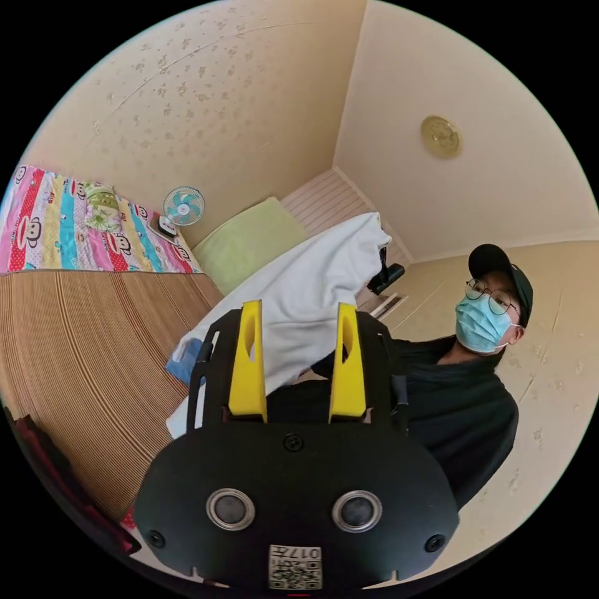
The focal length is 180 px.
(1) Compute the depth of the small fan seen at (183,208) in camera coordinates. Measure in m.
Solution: 1.17
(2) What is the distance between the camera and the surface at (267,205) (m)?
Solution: 2.27
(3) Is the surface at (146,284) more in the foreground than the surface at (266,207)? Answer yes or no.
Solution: Yes
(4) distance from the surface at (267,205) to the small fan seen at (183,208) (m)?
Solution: 1.36
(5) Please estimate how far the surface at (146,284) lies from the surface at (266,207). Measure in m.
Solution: 2.01
